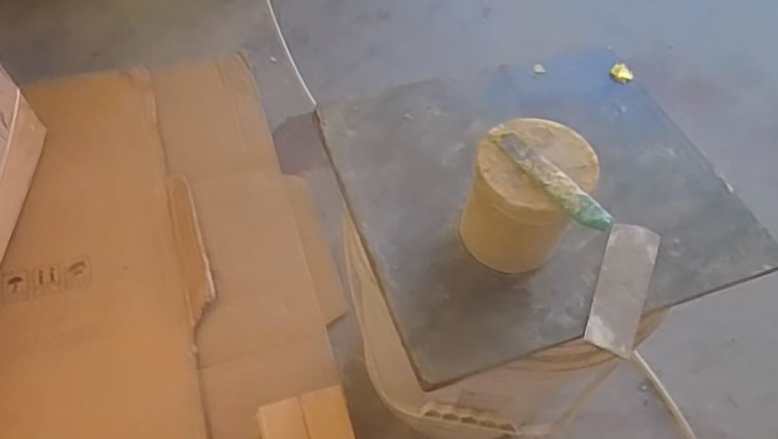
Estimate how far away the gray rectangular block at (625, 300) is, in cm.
49.3
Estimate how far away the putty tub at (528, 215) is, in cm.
47.4
